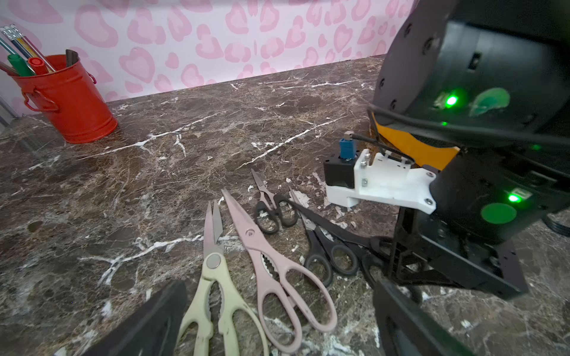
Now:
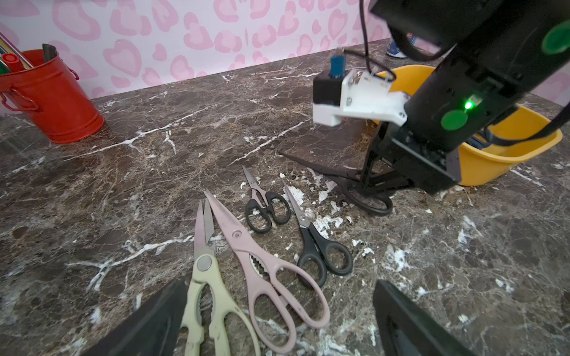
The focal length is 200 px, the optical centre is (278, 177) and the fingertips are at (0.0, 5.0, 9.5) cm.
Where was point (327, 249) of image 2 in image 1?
[332, 251]
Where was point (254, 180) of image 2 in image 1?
[262, 183]
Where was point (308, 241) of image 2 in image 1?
[315, 243]
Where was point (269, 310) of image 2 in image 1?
[275, 309]
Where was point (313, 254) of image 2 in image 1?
[320, 255]
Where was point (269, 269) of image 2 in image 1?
[279, 268]
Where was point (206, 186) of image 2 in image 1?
[215, 188]
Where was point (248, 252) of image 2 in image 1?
[260, 251]
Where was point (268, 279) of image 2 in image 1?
[277, 278]
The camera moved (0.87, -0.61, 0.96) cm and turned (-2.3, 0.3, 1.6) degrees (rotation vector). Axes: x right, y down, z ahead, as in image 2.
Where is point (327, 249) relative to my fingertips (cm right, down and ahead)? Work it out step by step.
Same point in image 1: (332, 251)
Lens distortion: small
With the camera's turn undone = (332, 251) rotated by (2.3, -0.3, -1.6) degrees = (332, 240)
Disparity in y = 240 - 249 = -9 px, too small to triangulate
Depth ≈ 22.9 cm
Right of the camera ≈ 5.5 cm
Down from the camera ≈ 7.8 cm
Offset = (right, down, depth) - fingertips = (5.5, 7.8, 22.9) - (0.0, 5.0, 9.5) = (5.5, 2.8, 13.4) cm
Would closing now pinch that exact spot? no
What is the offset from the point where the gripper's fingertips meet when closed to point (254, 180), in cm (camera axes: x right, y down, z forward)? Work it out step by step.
Same point in image 1: (262, 183)
Lens distortion: small
With the camera's turn undone = (262, 183) rotated by (2.3, -0.3, -1.6) degrees = (261, 175)
Disparity in x = 261 - 254 = 7 px, too small to triangulate
Depth ≈ 30.1 cm
Right of the camera = (x - centre x) × depth / focal length = (254 - 278) × 30.1 / 200 = -3.6 cm
Down from the camera = (y - centre y) × depth / focal length = (180 - 177) × 30.1 / 200 = 0.5 cm
Offset = (right, down, depth) - fingertips = (-3.6, 0.5, 30.1) - (0.0, 5.0, 9.5) = (-3.6, -4.5, 20.6) cm
Would closing now pinch that exact spot? no
